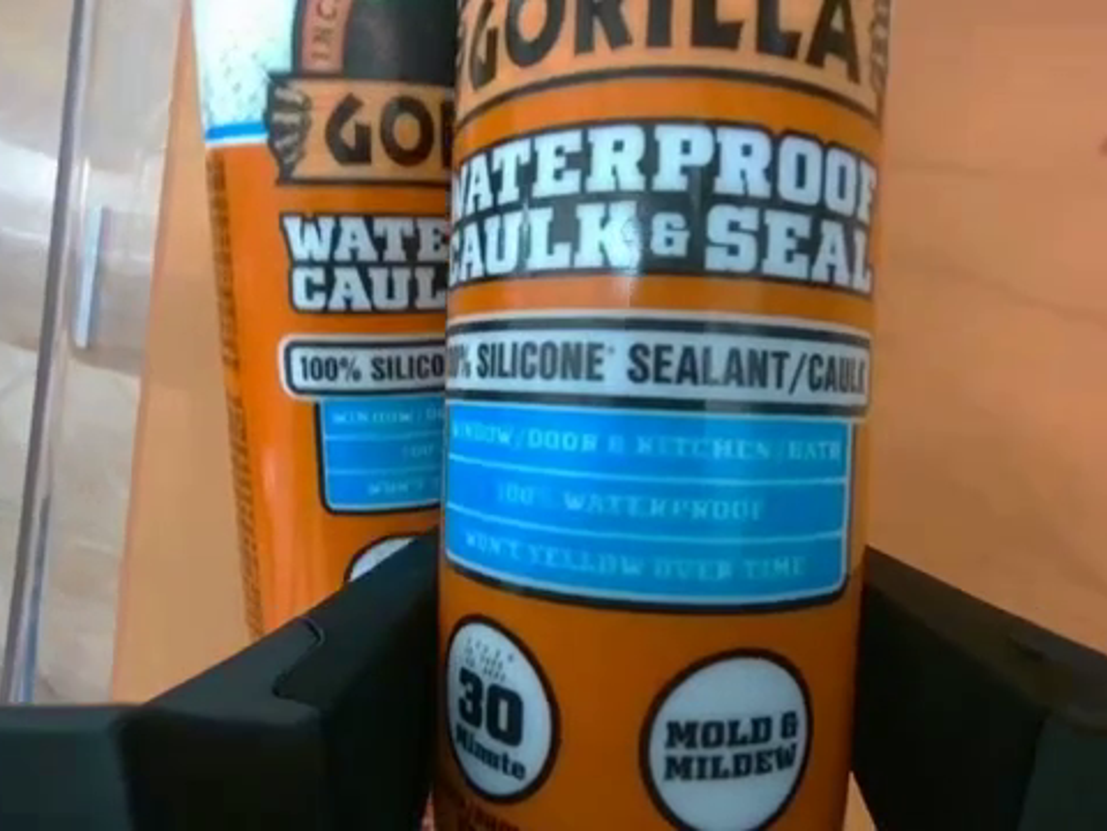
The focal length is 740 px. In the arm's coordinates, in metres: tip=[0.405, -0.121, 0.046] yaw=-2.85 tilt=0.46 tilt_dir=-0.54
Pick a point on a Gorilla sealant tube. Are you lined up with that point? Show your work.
Gorilla sealant tube: at (653, 395)
Spot straight below the gripper: (628, 535)
Error right in the picture ≈ 0.011 m
Error up in the picture ≈ 0.021 m
Picture right, in the arm's axes = (cos(yaw), sin(yaw)) = (cos(-2.85), sin(-2.85)) = (-0.958, -0.287)
Picture up, in the arm's axes = (-sin(yaw), cos(yaw)) = (0.287, -0.958)
Move = error right · picture right + error up · picture up = 0.011 · (-0.958, -0.287) + 0.021 · (0.287, -0.958) = (-0.005, -0.023) m
Target = tip + move = (0.405, -0.121) + (-0.005, -0.023) = (0.400, -0.144) m
Length of the move = √((-0.005)² + (-0.023)²) = 0.024 m
Lined up (within 0.02 m)? 0.024 ≥ 0.02, so no
